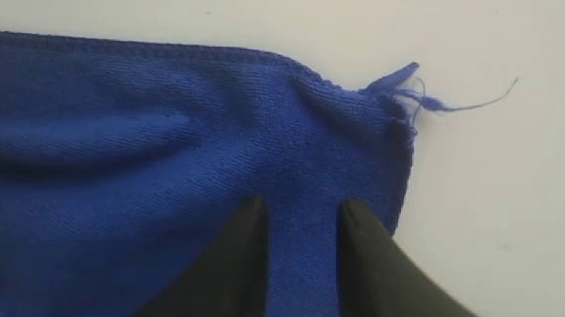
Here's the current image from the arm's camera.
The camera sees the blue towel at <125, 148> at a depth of 18.8 centimeters.
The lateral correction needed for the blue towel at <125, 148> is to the left.
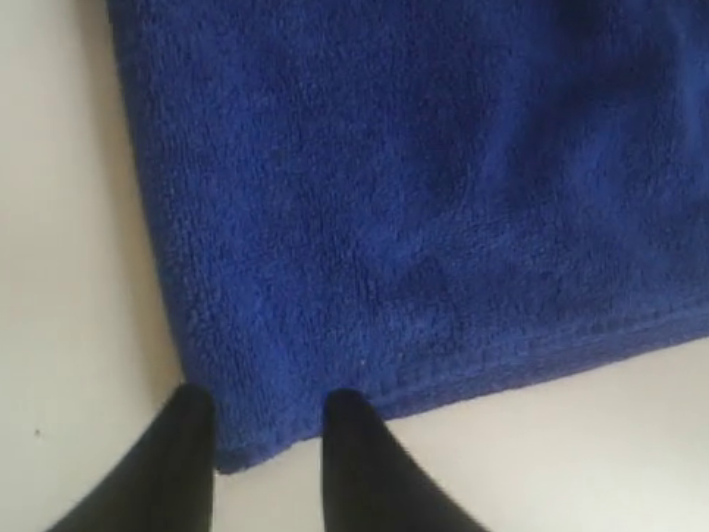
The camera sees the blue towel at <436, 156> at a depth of 18.2 centimeters.
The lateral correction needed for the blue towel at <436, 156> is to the right.
